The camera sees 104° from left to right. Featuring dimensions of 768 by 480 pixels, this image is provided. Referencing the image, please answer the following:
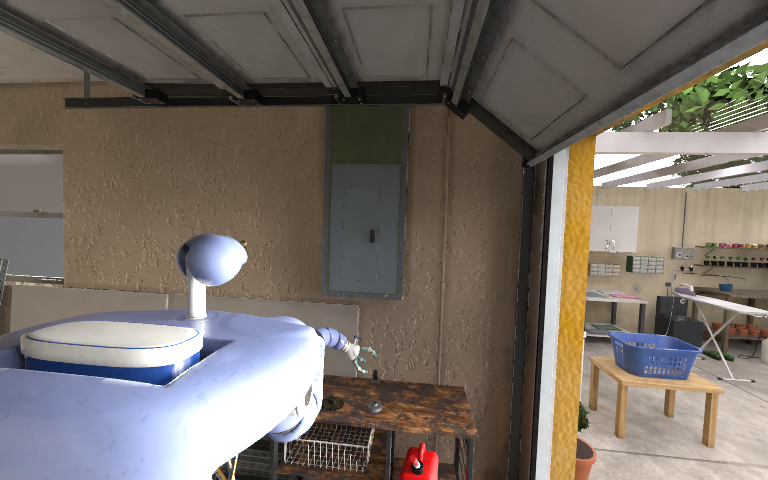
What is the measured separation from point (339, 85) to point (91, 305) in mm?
2219

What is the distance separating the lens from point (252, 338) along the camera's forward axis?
60.0 centimetres

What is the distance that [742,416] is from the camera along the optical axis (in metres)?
2.88

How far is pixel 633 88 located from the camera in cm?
77.7

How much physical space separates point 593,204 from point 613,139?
339.3cm

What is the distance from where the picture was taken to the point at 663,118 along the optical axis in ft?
6.79

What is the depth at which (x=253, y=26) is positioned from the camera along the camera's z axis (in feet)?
3.57

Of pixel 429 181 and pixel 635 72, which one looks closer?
pixel 635 72

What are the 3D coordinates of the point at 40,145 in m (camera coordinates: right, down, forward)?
(-2.366, -0.651, 2.087)

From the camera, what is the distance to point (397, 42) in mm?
1153

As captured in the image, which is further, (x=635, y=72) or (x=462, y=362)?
(x=462, y=362)

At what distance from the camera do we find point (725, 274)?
16.171 ft

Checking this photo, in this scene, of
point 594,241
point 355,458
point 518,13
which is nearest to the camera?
point 518,13

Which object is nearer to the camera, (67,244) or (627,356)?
(67,244)

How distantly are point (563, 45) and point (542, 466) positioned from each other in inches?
70.53

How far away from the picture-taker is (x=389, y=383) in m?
1.64

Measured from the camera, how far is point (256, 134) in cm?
190.8

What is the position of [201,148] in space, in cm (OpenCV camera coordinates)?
(-117.6, -59.0, 195.2)

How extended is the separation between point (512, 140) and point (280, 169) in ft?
4.40

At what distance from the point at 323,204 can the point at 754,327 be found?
271.36 inches

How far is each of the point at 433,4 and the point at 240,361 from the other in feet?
3.66

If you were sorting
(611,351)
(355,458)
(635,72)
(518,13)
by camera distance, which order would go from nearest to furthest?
(635,72) < (518,13) < (355,458) < (611,351)

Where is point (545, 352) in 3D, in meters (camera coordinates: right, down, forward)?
(0.780, 0.543, 1.463)
